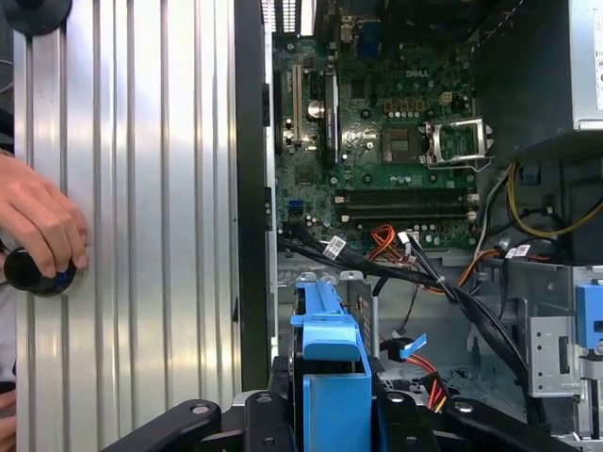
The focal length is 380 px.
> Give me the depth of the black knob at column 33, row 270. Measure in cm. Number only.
38.2
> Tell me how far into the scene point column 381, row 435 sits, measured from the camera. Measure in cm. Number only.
9.5
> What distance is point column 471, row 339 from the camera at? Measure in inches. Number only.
14.9
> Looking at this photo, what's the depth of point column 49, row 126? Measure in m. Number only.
0.436
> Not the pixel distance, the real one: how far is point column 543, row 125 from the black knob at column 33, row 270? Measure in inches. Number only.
20.0
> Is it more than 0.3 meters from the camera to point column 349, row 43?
Yes.
